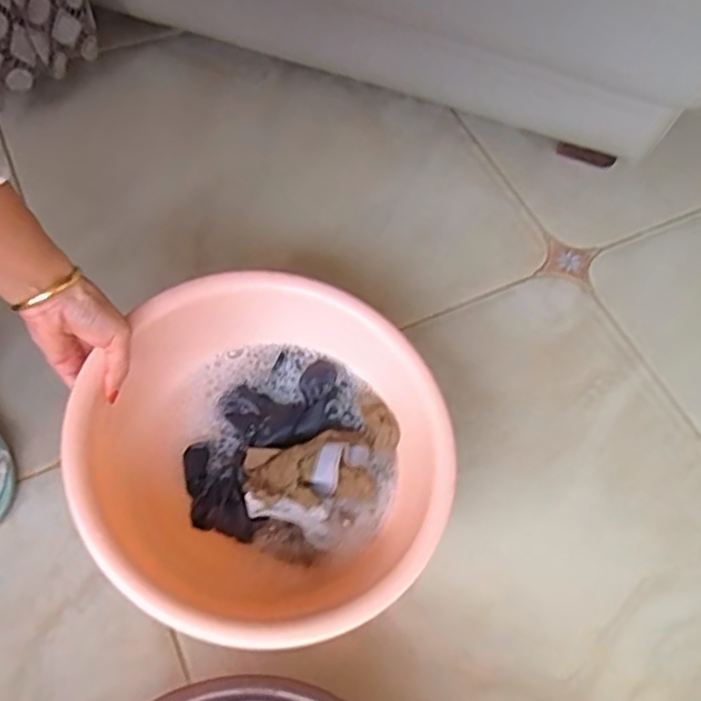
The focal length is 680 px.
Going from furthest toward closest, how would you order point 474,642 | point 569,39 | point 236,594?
point 569,39
point 474,642
point 236,594

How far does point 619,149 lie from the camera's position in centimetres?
89.3

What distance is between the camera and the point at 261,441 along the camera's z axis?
641 mm

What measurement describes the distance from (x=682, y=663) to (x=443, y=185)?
0.653 metres

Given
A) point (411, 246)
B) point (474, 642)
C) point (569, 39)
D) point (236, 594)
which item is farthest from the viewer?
point (411, 246)

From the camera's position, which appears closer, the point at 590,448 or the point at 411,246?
the point at 590,448

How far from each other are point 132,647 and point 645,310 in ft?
2.359

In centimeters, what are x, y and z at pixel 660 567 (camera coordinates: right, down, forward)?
(32.8, 23.0, 71.5)

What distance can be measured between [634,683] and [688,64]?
641mm

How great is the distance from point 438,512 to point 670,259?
0.546 m

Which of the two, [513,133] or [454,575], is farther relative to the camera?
[513,133]

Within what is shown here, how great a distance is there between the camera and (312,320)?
66.7 centimetres

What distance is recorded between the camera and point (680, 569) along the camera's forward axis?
0.715 metres

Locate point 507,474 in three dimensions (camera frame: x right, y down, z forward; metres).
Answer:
(0.175, 0.139, 0.754)

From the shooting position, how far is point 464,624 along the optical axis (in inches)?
26.44

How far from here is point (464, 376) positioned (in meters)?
0.804

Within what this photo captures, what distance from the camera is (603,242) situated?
0.909m

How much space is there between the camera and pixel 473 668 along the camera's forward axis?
654mm

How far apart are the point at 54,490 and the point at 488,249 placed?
0.613 metres

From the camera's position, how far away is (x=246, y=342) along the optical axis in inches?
27.17

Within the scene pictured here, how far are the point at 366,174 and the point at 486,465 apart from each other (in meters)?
0.470

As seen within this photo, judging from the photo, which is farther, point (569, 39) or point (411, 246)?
point (411, 246)

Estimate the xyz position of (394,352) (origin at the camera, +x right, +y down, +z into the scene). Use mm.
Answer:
(41, 2, 634)
